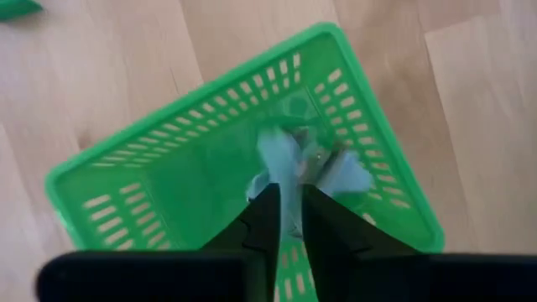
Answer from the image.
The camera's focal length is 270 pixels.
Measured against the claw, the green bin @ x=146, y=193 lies left.
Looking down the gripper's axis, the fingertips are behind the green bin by 2 inches.
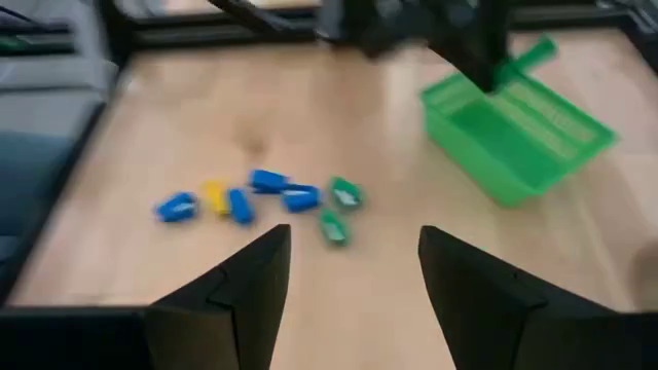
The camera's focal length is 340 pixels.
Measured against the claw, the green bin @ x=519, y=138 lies right.
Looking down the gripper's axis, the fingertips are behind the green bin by 11 inches.
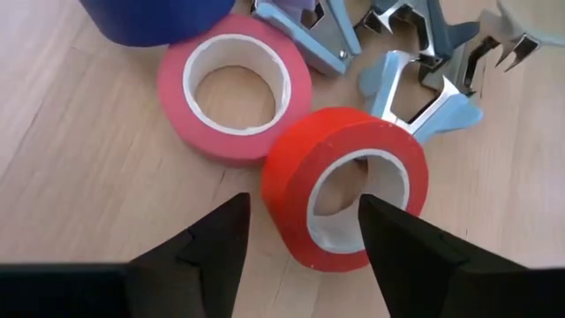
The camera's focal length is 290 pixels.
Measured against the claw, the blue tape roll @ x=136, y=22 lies left.
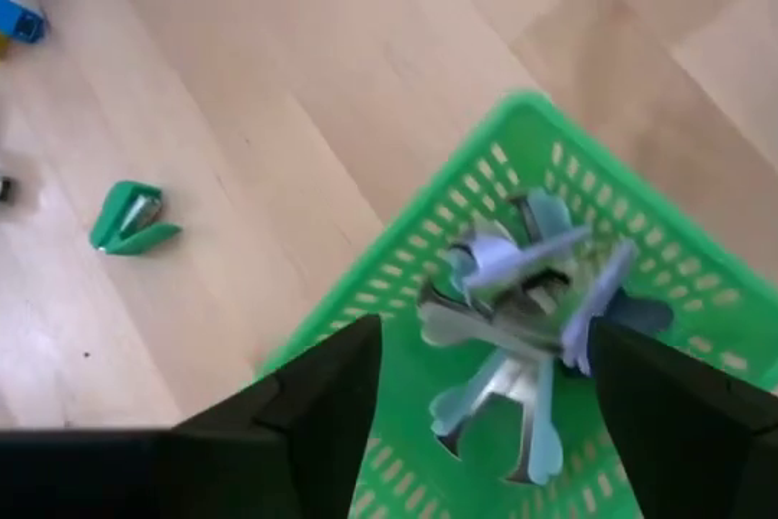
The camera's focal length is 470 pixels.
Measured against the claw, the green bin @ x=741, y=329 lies right.
